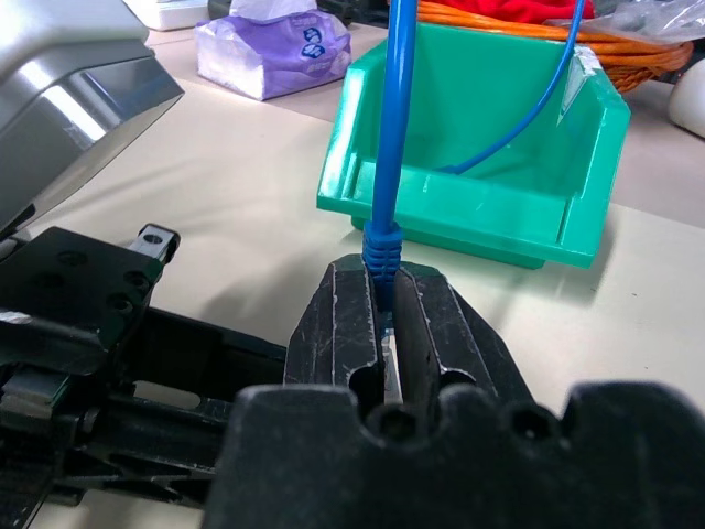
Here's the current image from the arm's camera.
Operator: Give me the depth of pixel x=432, y=79. Give it in centimeters. No need to be exact. Reply in plain English.
Robot: Somewhere near 27 cm.
Operator: Q: distance between pixel x=212, y=30 and pixel x=386, y=173? Give it in centimeters. No need to be exact. Reply in plain English.
Robot: The distance is about 33 cm.
Operator: What's the straight distance from pixel x=47, y=258 over to pixel x=432, y=79? Give it in centimeters. No need to be exact. Reply in plain English.
Robot: Somewhere around 24 cm.
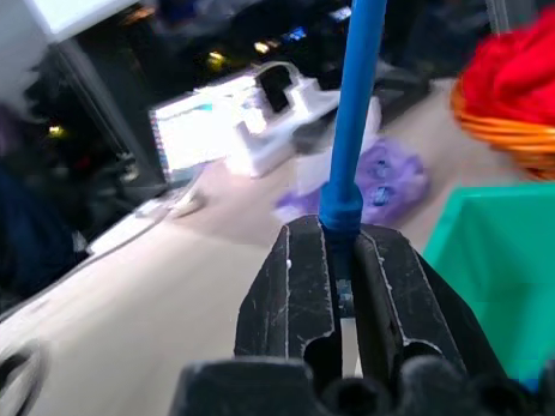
Operator: Give me the depth of pixel x=359, y=62. Give it in centimeters. No need to be exact. Reply in plain English.
Robot: Somewhere near 8 cm.
Operator: Q: distance between pixel x=327, y=279 and pixel x=351, y=136? Give it in centimeters. No need to be exact. Reply in plain English.
Robot: The distance is about 3 cm.
Operator: What's the straight distance from pixel x=525, y=158 over to pixel x=279, y=146? Give it in centimeters. No need to be exact. Reply in plain English.
Robot: Somewhere around 41 cm.
